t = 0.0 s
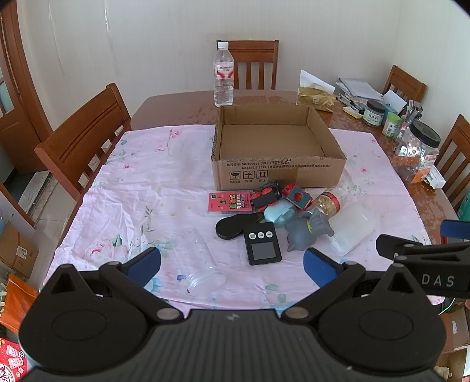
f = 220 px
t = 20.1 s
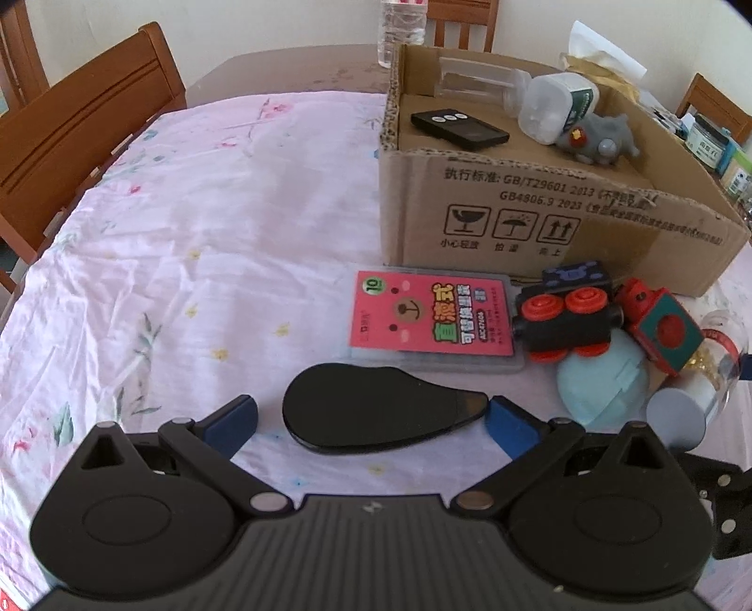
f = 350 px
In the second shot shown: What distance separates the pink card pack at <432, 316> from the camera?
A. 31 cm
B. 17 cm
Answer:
B
